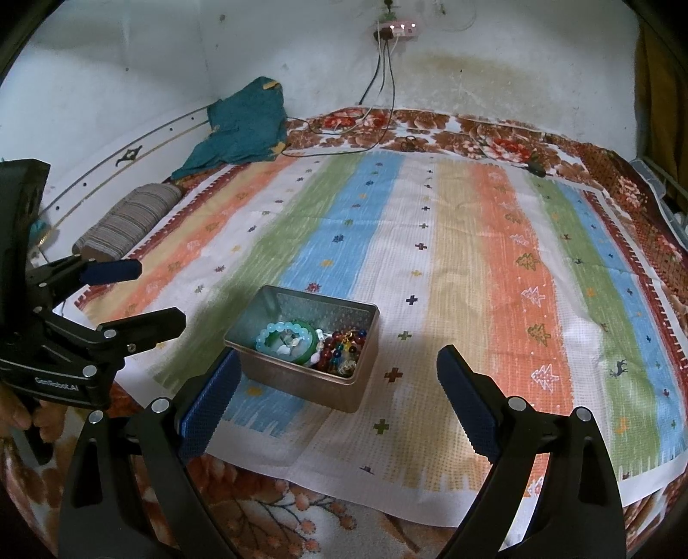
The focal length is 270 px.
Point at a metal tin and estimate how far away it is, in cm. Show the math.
Position in the image: (273, 303)
Edge pixels: (286, 392), (316, 294)
Span in pixels = √((316 - 286)² + (392 - 294)²) = 102 px
Physical span ≈ 11.2 cm
Distance = focal length · physical span / span in pixels = 270 · 11.2 / 102 = 29.6 cm
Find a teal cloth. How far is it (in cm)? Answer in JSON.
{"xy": [249, 121], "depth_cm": 90.8}
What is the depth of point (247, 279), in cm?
40.8
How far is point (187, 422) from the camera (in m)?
0.063
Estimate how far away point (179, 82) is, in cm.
83.2
